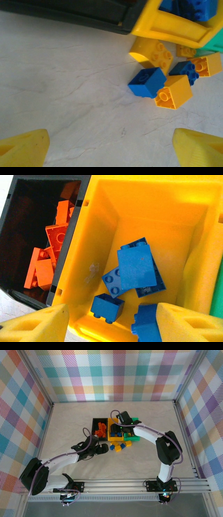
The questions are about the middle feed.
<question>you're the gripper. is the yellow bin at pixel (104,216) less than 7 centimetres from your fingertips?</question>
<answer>nope</answer>
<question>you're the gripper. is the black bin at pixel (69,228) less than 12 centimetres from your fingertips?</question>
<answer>yep</answer>
